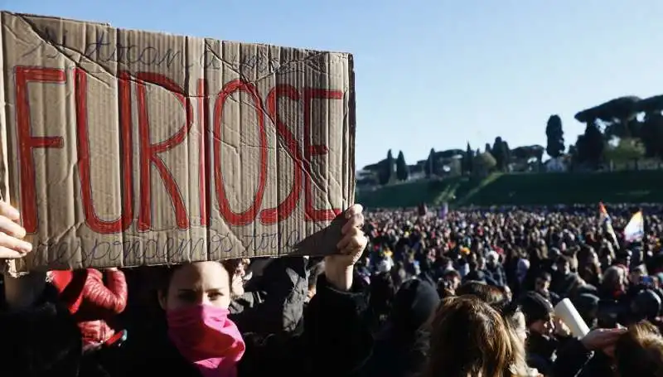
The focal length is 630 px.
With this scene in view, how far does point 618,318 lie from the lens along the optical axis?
17.0ft

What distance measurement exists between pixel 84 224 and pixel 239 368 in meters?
0.67

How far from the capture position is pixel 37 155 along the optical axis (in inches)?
59.1

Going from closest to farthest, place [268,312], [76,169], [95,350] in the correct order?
[76,169] < [95,350] < [268,312]

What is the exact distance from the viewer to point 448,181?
77688 millimetres

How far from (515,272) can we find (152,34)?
29.8ft

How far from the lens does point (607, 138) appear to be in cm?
7750

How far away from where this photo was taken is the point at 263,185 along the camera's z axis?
1782mm

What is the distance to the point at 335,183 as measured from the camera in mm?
1883

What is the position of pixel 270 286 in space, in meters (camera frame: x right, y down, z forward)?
(-0.41, 0.65, 4.17)

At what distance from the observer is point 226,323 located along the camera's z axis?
6.27 ft

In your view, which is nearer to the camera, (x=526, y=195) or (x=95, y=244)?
(x=95, y=244)

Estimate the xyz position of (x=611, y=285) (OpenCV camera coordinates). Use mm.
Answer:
(2921, 1013, 6543)

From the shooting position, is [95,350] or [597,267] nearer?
[95,350]

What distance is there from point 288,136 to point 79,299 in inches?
43.8

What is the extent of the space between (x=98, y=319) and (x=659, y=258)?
7510 millimetres

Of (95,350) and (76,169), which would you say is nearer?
(76,169)

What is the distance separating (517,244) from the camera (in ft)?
50.1

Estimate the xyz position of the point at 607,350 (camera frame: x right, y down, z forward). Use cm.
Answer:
(121, 71, 275)

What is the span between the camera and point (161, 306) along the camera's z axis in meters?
1.98

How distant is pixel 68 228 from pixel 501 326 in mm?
1403

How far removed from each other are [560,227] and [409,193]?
58.2 meters

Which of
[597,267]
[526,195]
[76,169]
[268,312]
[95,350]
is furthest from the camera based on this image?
[526,195]
